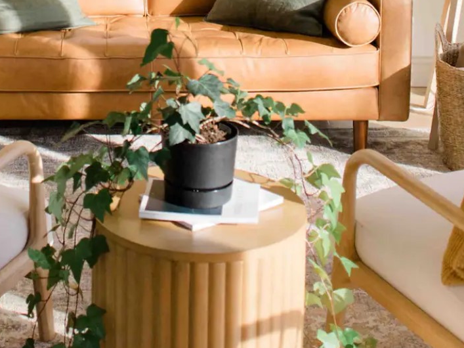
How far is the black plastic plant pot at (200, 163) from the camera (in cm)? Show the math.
Edges: (219, 122), (219, 208)
Real size: about 17.2 cm
Size in the image = 208 - 122 = 86 px
Focal length: about 1020 px
Distance from the camera = focal length * real size / size in the image = 1020 * 17.2 / 86 = 204.0 cm
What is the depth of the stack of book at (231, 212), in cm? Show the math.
Edges: (139, 202), (283, 202)
Real size: about 29.1 cm
Size in the image = 283 - 139 = 144 px
Distance from the camera = focal length * real size / size in the image = 1020 * 29.1 / 144 = 206.1 cm
